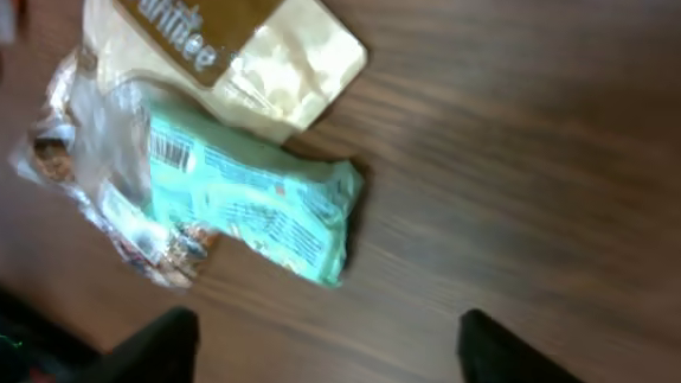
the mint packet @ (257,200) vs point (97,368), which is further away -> The mint packet @ (257,200), by depth.
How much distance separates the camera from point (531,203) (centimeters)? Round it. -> Roughly 17 centimeters.
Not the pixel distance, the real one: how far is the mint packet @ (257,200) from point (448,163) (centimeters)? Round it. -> approx 9 centimeters
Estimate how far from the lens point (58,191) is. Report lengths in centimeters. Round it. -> Approximately 33 centimeters.
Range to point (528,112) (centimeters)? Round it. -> 15 centimeters from the camera.
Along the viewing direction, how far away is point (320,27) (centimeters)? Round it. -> About 17 centimeters from the camera.
